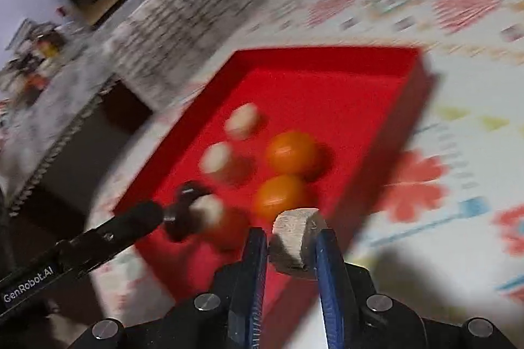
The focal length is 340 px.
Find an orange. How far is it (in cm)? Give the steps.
Position in the image: (281, 194)
Edge pixels: (253, 207), (308, 186)
Size in pixels = sqrt((308 - 253)^2 + (207 - 186)^2) = 59 px
True size: about 3.9 cm
Distance = focal length * true size / size in pixels = 340 * 3.9 / 59 = 22.5 cm
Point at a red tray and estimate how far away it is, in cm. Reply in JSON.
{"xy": [360, 100], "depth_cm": 26.3}
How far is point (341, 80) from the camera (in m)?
0.291
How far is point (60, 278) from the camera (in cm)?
13.0
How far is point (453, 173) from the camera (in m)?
0.184
